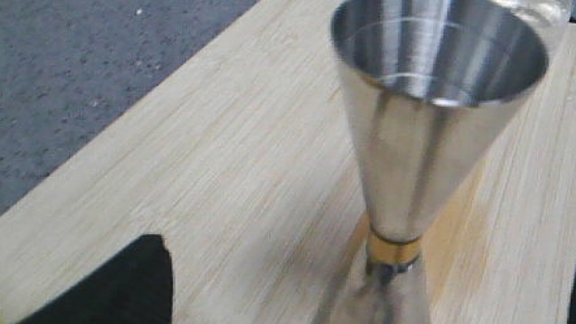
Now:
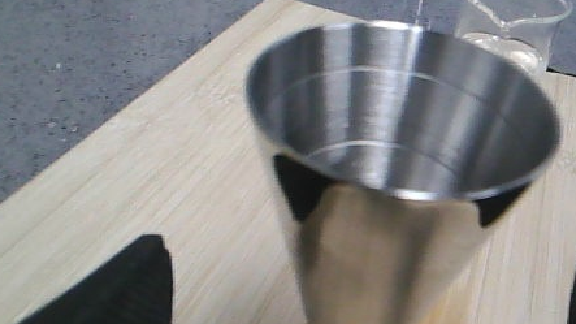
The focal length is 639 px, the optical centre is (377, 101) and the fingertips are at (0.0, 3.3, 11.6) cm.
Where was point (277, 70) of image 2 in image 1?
[351, 17]
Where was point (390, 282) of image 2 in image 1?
[426, 166]
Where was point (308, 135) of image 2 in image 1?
[371, 66]
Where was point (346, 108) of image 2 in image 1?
[397, 48]
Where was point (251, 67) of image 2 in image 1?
[333, 14]
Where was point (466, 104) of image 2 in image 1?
[483, 46]
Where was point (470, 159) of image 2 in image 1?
[483, 85]
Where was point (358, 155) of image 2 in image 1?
[404, 83]
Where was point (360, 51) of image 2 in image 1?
[408, 5]
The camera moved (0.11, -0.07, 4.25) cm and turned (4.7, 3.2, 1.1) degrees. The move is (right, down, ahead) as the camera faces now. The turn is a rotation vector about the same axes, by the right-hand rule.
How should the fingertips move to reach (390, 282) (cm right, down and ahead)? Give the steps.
In image 1: (426, 166)
Lens distortion: small
With the camera's turn undone = (426, 166) rotated by (-4.7, -3.2, -1.1) degrees = (392, 219)
Shift in y = 219 - 282 = -63 px
Pixels from centre = 219 - 101 = 118 px
Depth = (focal length × move down - pixels from centre × move ahead) / shift = (639 × (-0.07) - 118 × 4.25) / (-63) = (-44.73 - 501.5) / (-63) = -546.23 / (-63) = 8.7 cm
Right of the camera = (x - centre x) × depth / focal length = (390 - 377) × 8.7 / 639 = 0.2 cm
Down from the camera = (y - centre y) × depth / focal length = (282 - 101) × 8.7 / 639 = 2.5 cm
Offset = (right, down, depth) - fingertips = (0.2, 2.5, 8.7) - (0.0, 3.3, 11.6) = (0.2, -0.8, -2.9) cm
If I closed now, would that point be between the fingertips? no
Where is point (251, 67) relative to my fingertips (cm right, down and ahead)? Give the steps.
In image 1: (333, 14)
Lens distortion: small
With the camera's turn undone = (333, 14) rotated by (-4.7, -3.2, -1.1) degrees = (296, 68)
Shift in x = 296 - 251 = 45 px
Pixels from centre = 296 - 377 = -81 px
Depth = (focal length × move right - pixels from centre × move ahead) / shift = (639 × 0.11 - (-81) × 4.25) / 45 = (70.29 - (-344.25)) / 45 = 414.54 / 45 = 9.2 cm
Right of the camera = (x - centre x) × depth / focal length = (251 - 377) × 9.2 / 639 = -1.8 cm
Down from the camera = (y - centre y) × depth / focal length = (67 - 101) × 9.2 / 639 = -0.5 cm
Offset = (right, down, depth) - fingertips = (-1.8, -0.5, 9.2) - (0.0, 3.3, 11.6) = (-1.8, -3.8, -2.4) cm
If I closed now, would that point be between the fingertips? no
